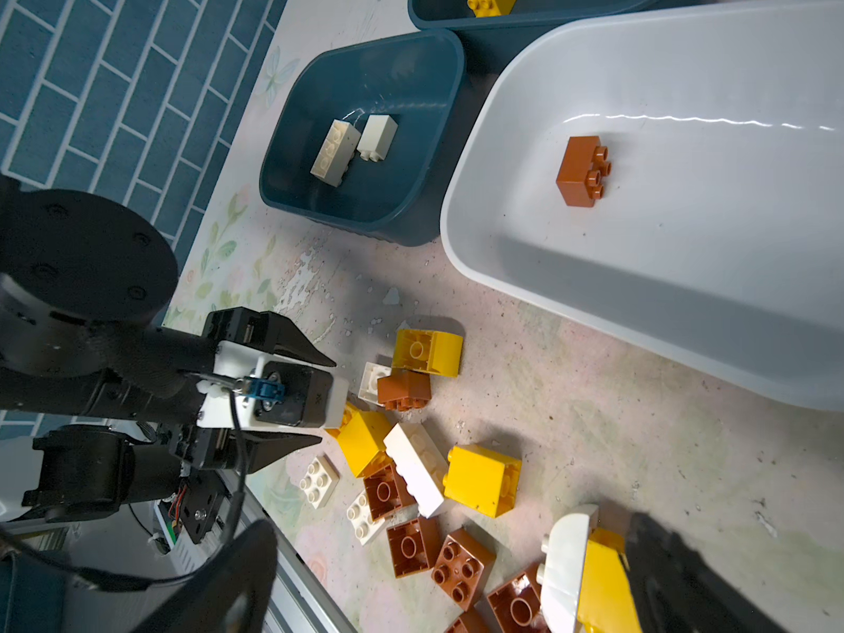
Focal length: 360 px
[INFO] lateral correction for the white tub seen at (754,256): right
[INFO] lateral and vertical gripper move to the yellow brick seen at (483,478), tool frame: 2.7 cm right, 9.3 cm down
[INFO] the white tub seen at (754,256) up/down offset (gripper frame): 3.3 cm up
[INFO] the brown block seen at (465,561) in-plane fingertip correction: 1.6 cm right, 14.2 cm down
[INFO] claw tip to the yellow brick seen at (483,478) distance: 14.0 cm
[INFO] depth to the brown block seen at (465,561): 23.3 cm
